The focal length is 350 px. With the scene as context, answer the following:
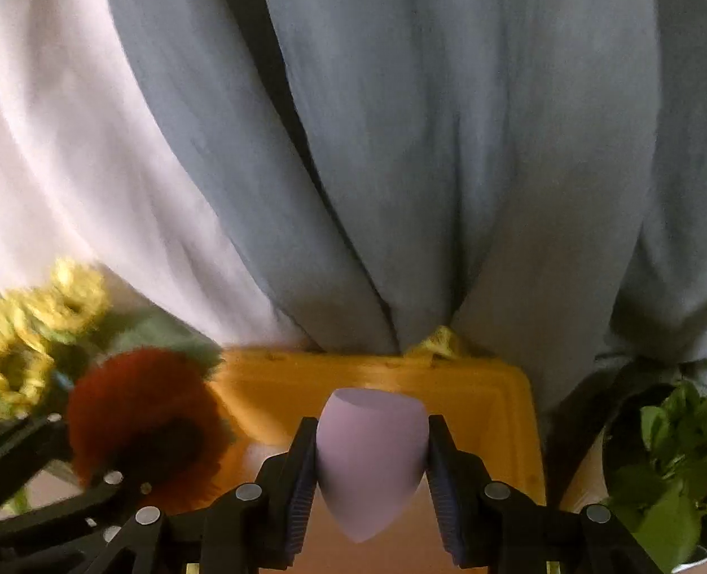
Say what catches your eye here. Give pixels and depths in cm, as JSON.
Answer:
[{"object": "pale pink teardrop foam sponge", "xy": [369, 468], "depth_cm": 9.0}]

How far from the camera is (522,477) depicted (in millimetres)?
163

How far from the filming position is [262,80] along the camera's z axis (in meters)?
0.157

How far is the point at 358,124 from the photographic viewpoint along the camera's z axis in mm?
166

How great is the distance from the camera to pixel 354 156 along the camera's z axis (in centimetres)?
17.9

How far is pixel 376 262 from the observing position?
232mm

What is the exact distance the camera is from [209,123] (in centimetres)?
16.1

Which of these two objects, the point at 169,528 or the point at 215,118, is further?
the point at 215,118

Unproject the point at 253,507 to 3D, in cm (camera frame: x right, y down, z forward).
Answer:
(-2.4, 5.0, 6.6)

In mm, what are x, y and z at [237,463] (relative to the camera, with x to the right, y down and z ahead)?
(-124, 179, 312)

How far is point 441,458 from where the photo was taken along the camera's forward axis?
85 millimetres

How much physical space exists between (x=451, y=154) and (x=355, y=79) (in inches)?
2.82

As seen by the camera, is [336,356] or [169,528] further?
[336,356]

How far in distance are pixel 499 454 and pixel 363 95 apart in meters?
0.240

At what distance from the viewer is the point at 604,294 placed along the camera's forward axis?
0.157 metres

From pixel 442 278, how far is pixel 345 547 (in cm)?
24.2

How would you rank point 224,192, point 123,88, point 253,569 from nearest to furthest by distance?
1. point 253,569
2. point 224,192
3. point 123,88

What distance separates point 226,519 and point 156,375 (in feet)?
0.299
